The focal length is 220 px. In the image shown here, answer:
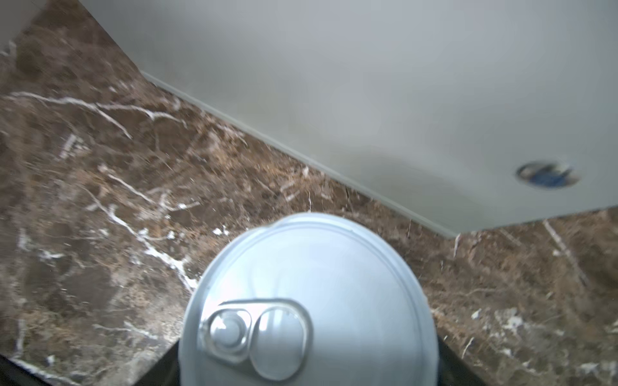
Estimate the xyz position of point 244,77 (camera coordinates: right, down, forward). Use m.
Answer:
(-0.065, -0.108, 0.218)

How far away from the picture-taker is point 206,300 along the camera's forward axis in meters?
0.065

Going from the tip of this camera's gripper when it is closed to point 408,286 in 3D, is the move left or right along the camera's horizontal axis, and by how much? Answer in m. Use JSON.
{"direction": "right", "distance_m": 0.030}

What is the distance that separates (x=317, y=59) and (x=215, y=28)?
96mm

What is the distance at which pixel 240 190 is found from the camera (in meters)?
0.315

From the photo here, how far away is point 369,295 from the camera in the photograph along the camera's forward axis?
63mm

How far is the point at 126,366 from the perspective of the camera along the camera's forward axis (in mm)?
255

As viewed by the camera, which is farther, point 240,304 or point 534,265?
point 534,265

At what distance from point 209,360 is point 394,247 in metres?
0.275

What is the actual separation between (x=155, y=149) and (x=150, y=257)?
0.494 ft

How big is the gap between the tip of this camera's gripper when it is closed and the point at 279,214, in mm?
216

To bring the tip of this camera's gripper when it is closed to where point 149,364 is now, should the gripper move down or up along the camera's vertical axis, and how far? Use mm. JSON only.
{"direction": "down", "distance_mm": 143}

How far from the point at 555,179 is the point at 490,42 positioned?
4.14 inches

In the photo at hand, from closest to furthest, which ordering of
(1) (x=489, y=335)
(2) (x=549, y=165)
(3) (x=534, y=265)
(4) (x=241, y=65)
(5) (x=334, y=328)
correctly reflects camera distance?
1. (5) (x=334, y=328)
2. (2) (x=549, y=165)
3. (4) (x=241, y=65)
4. (1) (x=489, y=335)
5. (3) (x=534, y=265)

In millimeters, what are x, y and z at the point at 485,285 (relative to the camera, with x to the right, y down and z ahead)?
(231, 117, 282)

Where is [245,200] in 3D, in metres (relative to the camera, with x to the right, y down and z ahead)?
(-0.092, 0.013, 0.311)

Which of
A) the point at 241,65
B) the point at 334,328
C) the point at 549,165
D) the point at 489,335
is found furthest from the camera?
the point at 489,335

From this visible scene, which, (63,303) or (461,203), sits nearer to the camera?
(461,203)

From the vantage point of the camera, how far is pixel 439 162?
18.2 cm

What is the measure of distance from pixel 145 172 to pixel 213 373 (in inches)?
13.55

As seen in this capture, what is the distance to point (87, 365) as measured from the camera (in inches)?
10.02

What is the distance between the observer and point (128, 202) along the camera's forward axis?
30.8 cm

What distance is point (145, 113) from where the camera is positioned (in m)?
0.349

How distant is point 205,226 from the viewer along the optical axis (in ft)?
0.985

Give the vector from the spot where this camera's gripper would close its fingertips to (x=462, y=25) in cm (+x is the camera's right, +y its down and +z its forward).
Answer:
(7.1, -12.1, 0.4)

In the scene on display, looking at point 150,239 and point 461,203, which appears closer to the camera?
point 461,203
